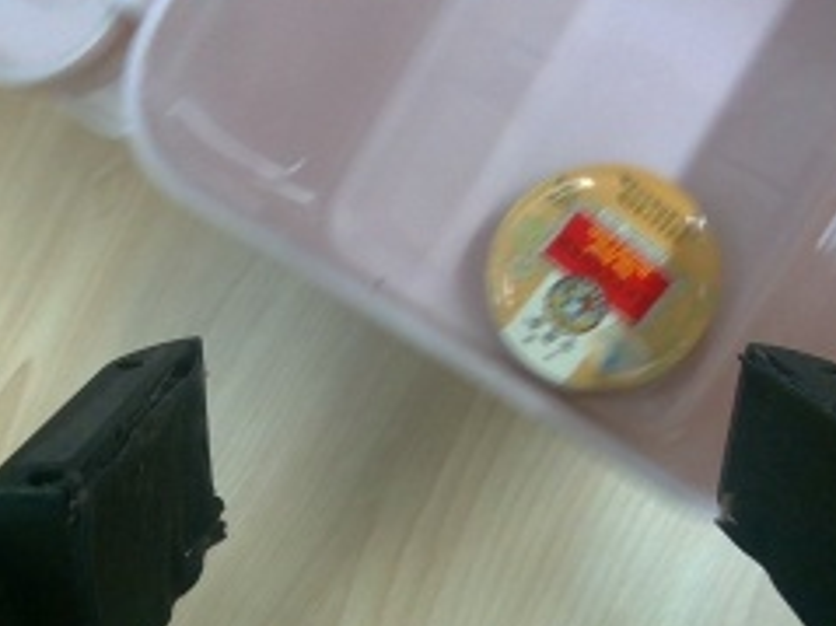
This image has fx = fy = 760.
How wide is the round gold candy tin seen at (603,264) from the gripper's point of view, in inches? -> 2.8 in
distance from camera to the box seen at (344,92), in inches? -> 9.6 in
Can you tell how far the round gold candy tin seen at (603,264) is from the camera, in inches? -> 9.4 in
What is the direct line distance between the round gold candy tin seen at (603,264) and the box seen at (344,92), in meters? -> 0.099 m
